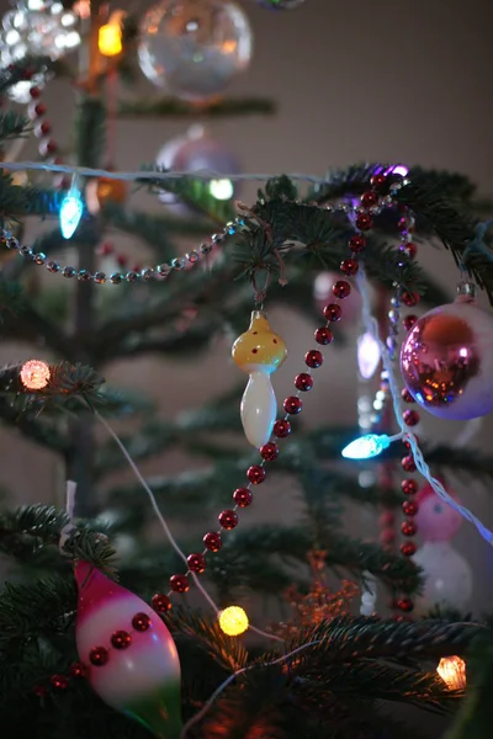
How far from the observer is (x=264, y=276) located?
2.00 ft

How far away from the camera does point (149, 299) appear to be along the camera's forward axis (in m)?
0.99

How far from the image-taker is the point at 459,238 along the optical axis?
1.69ft

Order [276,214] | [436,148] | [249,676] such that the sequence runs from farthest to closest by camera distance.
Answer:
[436,148], [276,214], [249,676]

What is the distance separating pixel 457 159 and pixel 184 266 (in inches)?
45.5

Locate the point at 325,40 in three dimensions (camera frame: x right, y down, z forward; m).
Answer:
(0.17, -0.72, 1.70)

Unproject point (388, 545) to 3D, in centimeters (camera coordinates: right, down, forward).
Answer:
(14, 17, 77)

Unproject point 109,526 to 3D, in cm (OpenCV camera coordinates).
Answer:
(-10, 12, 58)

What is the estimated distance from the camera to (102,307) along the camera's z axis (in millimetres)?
1121

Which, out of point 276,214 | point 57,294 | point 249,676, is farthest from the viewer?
point 57,294

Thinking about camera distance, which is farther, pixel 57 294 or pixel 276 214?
pixel 57 294

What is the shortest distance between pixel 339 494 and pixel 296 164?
1.13 m

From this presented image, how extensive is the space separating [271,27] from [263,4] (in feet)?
3.27

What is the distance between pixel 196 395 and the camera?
1.79 m

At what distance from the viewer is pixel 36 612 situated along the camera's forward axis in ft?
1.58

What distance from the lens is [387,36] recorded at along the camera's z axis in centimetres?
163

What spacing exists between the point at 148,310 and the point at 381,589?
56cm

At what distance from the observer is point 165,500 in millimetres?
953

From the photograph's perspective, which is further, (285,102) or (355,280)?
(285,102)

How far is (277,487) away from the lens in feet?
4.69

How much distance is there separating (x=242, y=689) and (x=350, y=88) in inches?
58.9

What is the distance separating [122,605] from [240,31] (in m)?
0.65

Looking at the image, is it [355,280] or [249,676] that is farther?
[355,280]
